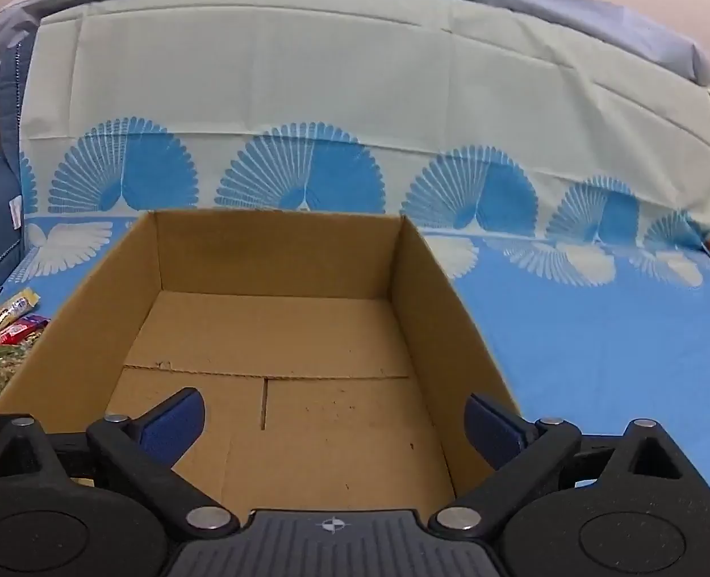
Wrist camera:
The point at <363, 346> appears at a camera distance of 16 inches.
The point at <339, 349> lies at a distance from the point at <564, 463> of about 13 inches.
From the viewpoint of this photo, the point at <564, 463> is 3 inches away.
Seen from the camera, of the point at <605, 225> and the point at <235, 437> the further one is the point at <605, 225>.
